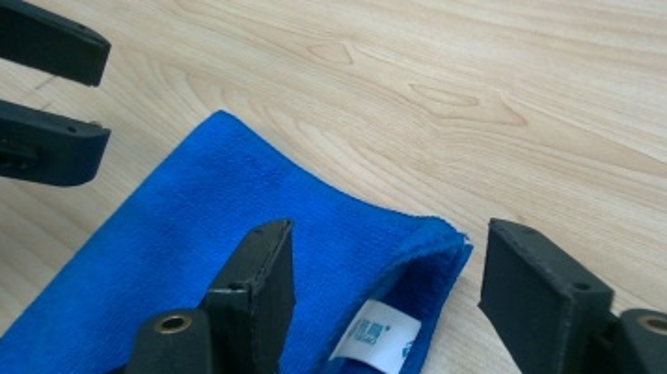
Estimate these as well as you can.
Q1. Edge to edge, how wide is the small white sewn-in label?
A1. about 1.8 centimetres

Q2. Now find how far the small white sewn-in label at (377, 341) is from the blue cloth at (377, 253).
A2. about 3.3 centimetres

